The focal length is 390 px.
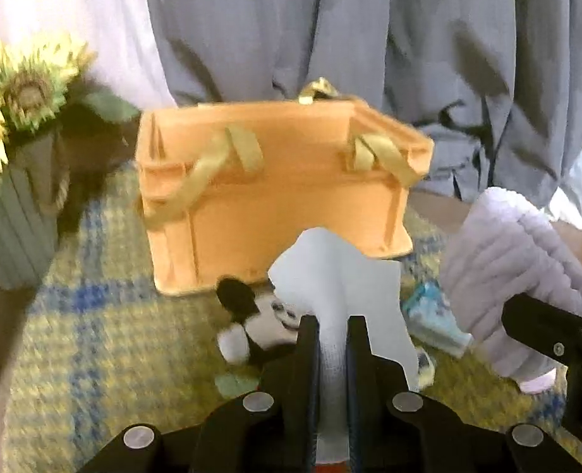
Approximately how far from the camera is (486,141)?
589 mm

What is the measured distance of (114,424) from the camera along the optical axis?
24.4 cm

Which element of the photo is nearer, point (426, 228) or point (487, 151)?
point (426, 228)

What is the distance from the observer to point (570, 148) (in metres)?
0.487

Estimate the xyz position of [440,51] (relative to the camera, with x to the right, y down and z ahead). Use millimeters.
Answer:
(221, -282, 511)

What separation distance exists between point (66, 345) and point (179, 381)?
119 millimetres

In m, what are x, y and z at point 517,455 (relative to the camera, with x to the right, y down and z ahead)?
(0.042, 0.042, 0.056)

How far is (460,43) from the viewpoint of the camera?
19.05 inches

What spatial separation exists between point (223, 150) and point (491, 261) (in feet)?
0.737

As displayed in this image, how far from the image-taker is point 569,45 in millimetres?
405

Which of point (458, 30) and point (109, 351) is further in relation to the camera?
point (458, 30)

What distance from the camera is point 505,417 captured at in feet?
0.825

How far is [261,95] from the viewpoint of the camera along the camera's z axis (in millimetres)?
510

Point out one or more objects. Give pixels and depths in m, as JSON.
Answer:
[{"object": "orange crate", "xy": [273, 190], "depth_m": 0.350}, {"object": "white cloth", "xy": [336, 284], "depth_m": 0.135}, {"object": "sunflower pot", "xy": [15, 228], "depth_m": 0.328}]

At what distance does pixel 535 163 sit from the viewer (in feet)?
1.679

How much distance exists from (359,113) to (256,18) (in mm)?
186

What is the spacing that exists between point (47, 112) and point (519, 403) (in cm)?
45.8

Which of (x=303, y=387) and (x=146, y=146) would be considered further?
(x=146, y=146)
